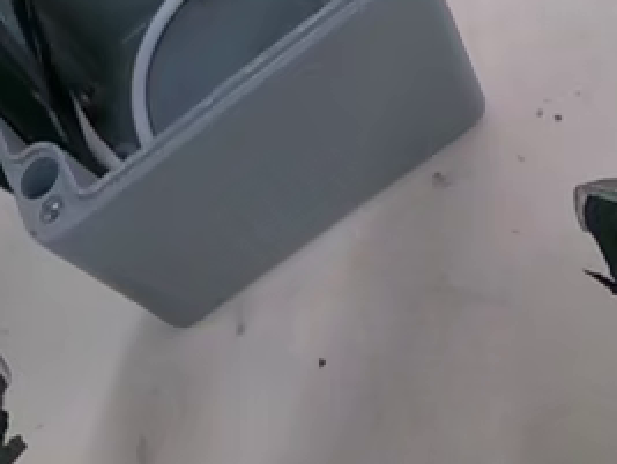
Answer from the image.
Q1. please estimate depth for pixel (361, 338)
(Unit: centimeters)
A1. ~14.8 centimetres.

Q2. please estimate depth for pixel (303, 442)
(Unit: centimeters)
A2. ~14.4 centimetres.

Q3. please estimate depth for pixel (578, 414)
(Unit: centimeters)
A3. ~13.5 centimetres.

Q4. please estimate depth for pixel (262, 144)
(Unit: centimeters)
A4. ~14.2 centimetres.

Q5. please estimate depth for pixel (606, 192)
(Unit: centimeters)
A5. ~10.1 centimetres.

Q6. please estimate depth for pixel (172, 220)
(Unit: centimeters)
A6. ~14.4 centimetres.

